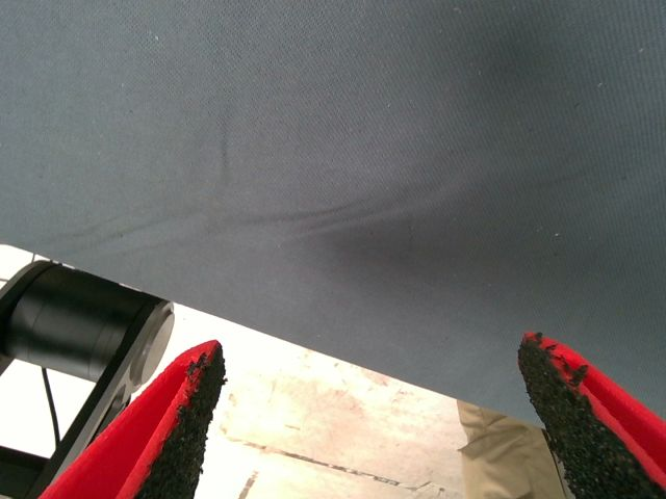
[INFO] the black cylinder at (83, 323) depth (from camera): 469 millimeters
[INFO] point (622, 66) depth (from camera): 120 millimeters
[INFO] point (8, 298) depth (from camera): 454 millimeters
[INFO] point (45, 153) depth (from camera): 164 millimeters
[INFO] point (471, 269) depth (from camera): 175 millimeters
